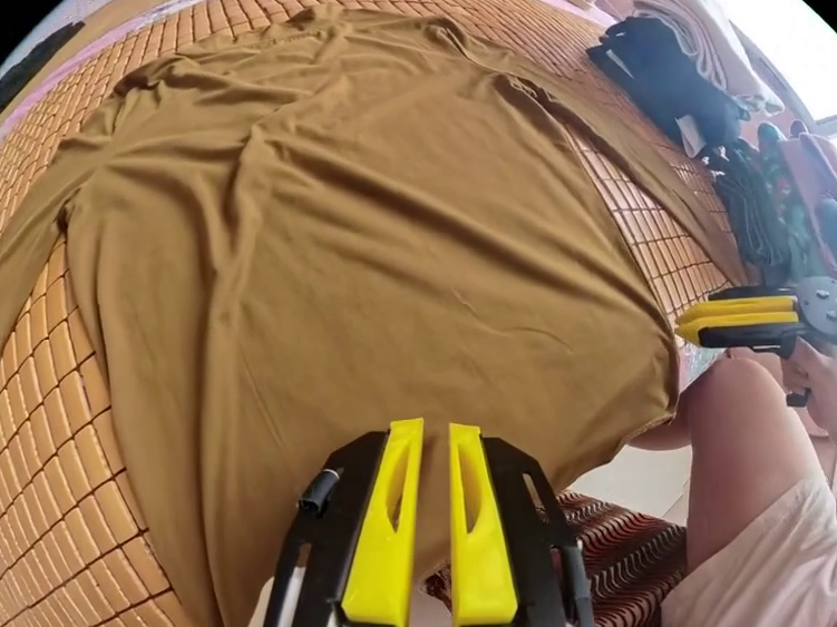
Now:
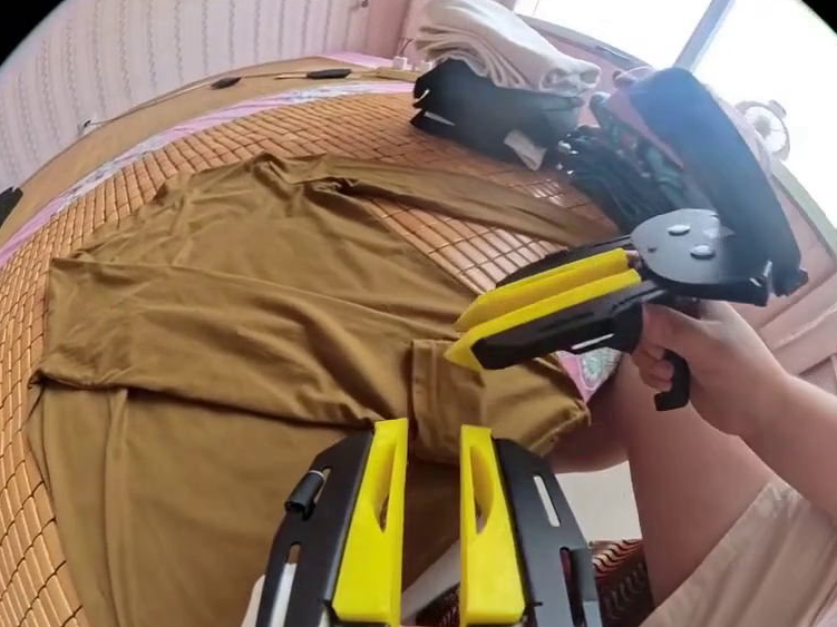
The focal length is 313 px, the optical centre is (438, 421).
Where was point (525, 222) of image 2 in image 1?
[681, 212]
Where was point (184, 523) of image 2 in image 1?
[330, 430]
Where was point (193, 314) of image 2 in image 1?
[361, 170]
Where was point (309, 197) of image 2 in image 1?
[499, 89]
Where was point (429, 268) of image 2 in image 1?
[610, 227]
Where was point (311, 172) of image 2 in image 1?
[495, 61]
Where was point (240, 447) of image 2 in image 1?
[418, 355]
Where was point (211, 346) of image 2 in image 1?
[386, 220]
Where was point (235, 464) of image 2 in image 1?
[410, 374]
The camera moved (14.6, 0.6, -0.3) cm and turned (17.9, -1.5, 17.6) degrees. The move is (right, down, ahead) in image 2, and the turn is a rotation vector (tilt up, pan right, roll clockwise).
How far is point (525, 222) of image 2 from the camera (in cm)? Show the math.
Same point in image 1: (681, 212)
Lens distortion: too large to triangulate
Depth by eye ≈ 41.6 cm
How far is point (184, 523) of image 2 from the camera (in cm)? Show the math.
Same point in image 1: (330, 430)
Lens distortion: too large to triangulate
Depth by eye ≈ 18.8 cm
